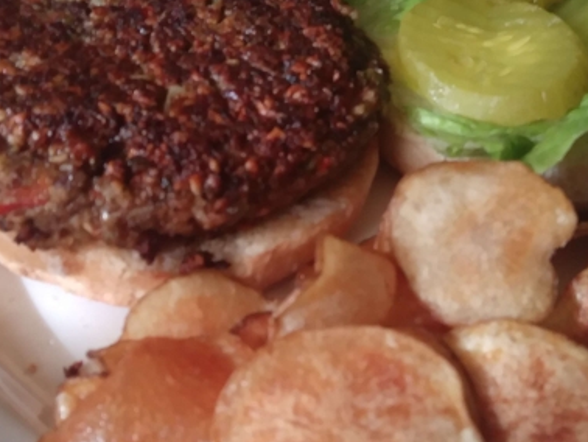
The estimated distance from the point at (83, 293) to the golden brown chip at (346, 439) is 7.4 cm.
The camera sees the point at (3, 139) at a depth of 23.6 cm.
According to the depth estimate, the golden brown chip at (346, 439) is 19.7 cm from the camera.
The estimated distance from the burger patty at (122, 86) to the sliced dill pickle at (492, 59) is 8.1 cm.
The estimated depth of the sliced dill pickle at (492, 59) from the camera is 26.4 cm.
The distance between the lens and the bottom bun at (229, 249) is 24.4 cm.
